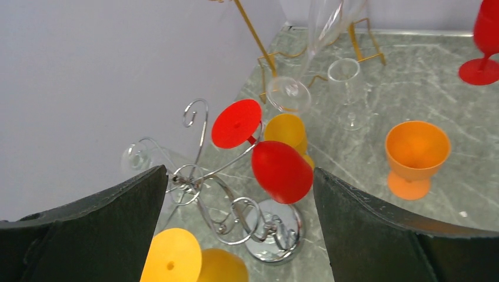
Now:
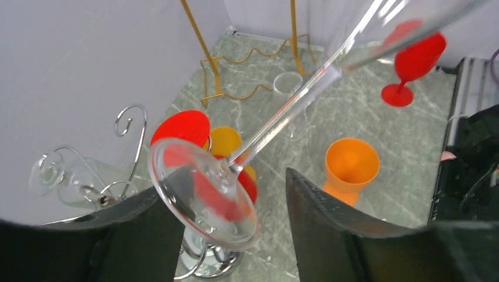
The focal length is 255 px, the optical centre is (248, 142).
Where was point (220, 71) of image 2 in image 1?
[277, 67]
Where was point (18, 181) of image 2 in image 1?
[115, 171]
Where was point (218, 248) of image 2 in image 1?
[278, 237]
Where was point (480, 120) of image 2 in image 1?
moved
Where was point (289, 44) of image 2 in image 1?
[347, 31]
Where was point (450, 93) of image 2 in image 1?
out of view
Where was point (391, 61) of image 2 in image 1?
[471, 34]
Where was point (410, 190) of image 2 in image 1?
[497, 180]
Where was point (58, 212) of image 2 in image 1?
hidden
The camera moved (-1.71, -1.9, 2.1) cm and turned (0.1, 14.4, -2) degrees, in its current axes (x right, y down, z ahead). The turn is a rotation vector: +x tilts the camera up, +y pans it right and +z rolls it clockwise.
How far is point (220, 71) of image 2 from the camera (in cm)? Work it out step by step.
Same point in image 1: (277, 67)
Lens distortion: small
Without the rotation = (277, 67) rotated by (-0.1, -14.4, 2) degrees = (215, 67)
Parallax in x = 215 - 220 = -5 px, too small to triangulate
Depth by eye ≈ 80.7 cm
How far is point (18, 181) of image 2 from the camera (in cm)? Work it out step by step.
Same point in image 1: (115, 171)
Lens distortion: small
Without the rotation = (115, 171) rotated by (-0.1, -14.4, 2) degrees = (18, 170)
Parallax in y = 170 - 181 = -11 px
Pixels from centre = 170 - 142 = 28 px
Depth = (focal length · move down - pixels from centre · move ahead) / parallax = (255 · (-1.9) - 28 · 2.1) / (-11) = (-484.5 - 58.8) / (-11) = -543.3 / (-11) = 49.4 cm
